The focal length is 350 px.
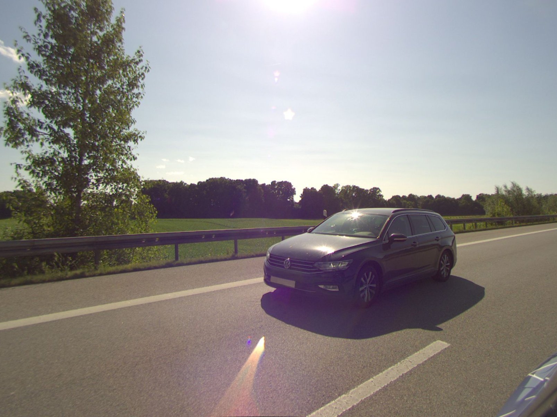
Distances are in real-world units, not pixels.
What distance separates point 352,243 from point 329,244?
37cm

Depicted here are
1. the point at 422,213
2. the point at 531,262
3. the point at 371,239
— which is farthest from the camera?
the point at 531,262

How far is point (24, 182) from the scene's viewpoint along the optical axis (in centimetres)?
1031

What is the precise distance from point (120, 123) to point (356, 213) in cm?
890

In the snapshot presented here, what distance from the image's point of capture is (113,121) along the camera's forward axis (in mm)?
10242

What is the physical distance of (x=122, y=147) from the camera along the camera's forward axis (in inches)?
465

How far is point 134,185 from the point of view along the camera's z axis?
37.1ft

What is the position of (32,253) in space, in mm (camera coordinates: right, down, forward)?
(-4846, 854, 6583)

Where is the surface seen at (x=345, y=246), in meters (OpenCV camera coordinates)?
(1.02, 0.57, 5.35)

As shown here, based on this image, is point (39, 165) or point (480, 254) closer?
point (39, 165)

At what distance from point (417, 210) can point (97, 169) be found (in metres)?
10.2

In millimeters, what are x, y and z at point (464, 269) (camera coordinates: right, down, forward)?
(4373, 1377, 8389)

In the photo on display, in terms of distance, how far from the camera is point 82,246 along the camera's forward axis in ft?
23.7

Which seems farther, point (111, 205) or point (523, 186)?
point (523, 186)

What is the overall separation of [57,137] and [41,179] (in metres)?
2.12

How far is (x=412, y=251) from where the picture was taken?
596cm

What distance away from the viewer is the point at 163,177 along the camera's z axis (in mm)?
12134

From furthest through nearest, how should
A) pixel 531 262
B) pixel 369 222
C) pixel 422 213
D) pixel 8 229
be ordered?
pixel 8 229, pixel 531 262, pixel 369 222, pixel 422 213

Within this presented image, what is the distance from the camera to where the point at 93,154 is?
383 inches

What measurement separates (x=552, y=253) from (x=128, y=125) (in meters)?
15.0

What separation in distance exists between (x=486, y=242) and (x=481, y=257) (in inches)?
199

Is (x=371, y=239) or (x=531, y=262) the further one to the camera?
(x=531, y=262)

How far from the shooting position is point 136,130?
516 inches
